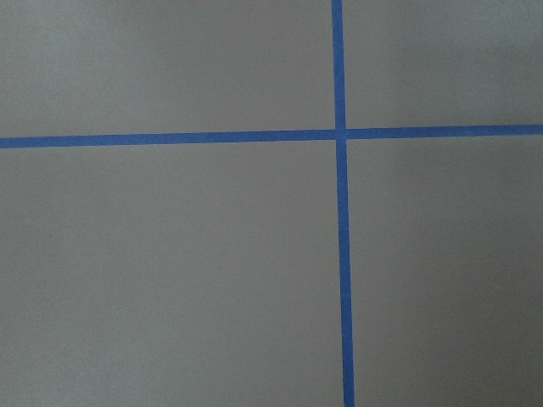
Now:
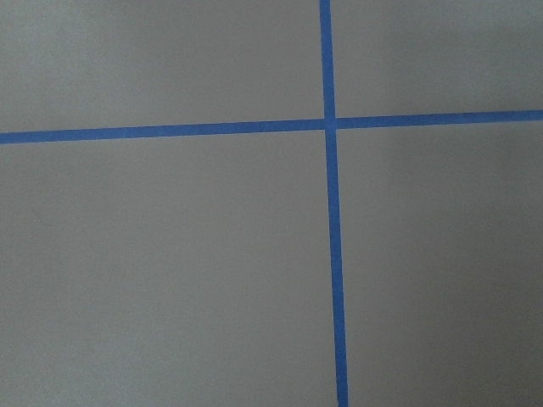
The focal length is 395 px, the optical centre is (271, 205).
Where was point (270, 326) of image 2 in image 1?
[279, 329]
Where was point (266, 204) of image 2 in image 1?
[278, 211]
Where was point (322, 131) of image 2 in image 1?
[333, 141]
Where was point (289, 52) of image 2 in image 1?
[302, 64]
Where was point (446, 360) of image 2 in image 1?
[450, 366]
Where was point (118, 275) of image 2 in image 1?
[132, 276]
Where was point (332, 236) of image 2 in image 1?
[340, 243]
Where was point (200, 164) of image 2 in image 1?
[214, 170]
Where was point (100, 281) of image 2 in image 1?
[115, 283]
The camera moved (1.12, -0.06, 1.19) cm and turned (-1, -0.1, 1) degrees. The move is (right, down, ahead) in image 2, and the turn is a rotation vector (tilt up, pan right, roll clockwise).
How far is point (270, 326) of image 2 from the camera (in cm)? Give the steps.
In image 1: (279, 329)
Lens distortion: small
Without the rotation = (279, 329) rotated by (1, 0.1, -1) degrees = (282, 321)
Disparity in x = 282 - 270 = 12 px
Pixels from centre = 282 - 271 = 11 px
Depth = (focal length * move right - pixels from centre * move ahead) / disparity = (395 * 1.12 - 11 * 1.19) / 12 = (442.4 - 13.09) / 12 = 429.31 / 12 = 35.8 cm
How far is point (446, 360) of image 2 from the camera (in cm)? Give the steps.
In image 1: (450, 366)
Lens distortion: small
Without the rotation = (450, 366) rotated by (1, 0.1, -1) degrees = (452, 355)
Disparity in x = 452 - 446 = 6 px, too small to triangulate
Estimated depth ≈ 35.8 cm
